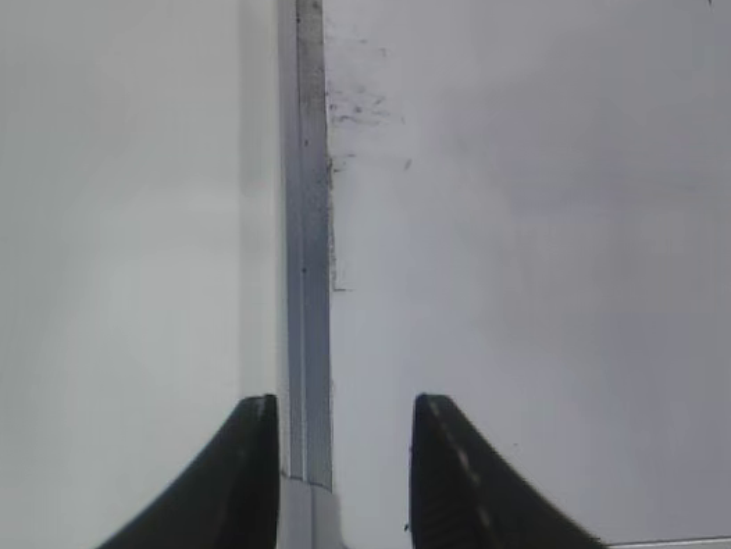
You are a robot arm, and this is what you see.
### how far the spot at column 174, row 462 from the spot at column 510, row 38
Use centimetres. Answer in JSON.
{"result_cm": 21.2}

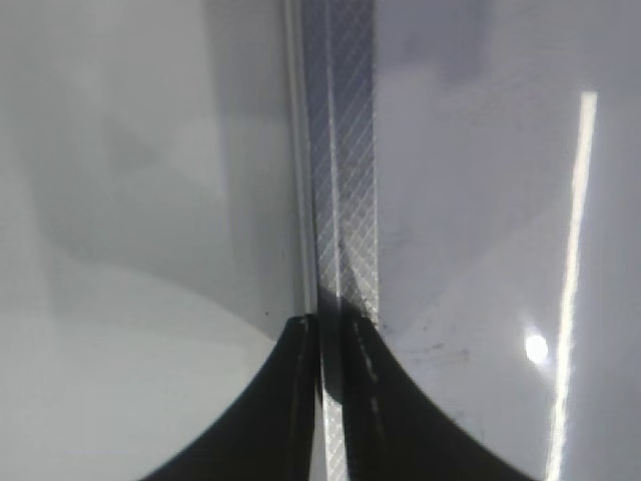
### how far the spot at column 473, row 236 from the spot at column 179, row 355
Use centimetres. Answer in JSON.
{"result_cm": 7.4}

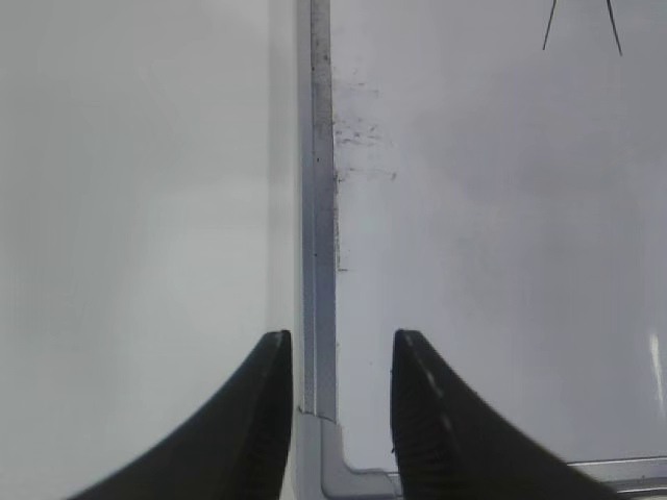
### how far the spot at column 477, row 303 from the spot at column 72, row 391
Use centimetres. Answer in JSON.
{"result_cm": 19.3}

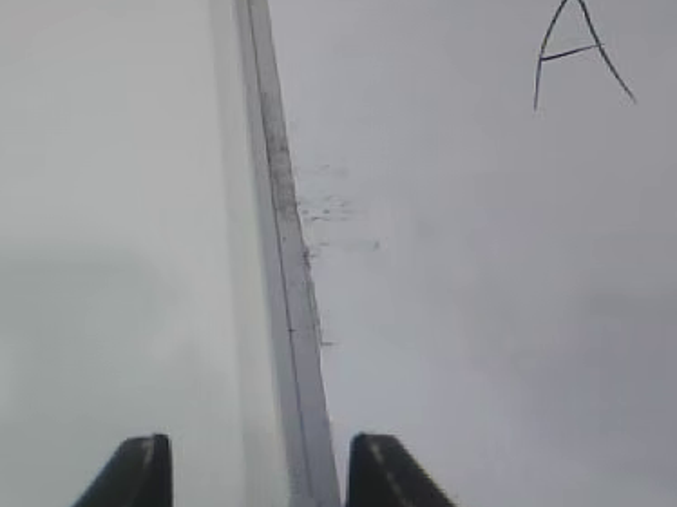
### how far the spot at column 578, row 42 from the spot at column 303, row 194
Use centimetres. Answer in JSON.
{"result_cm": 18.1}

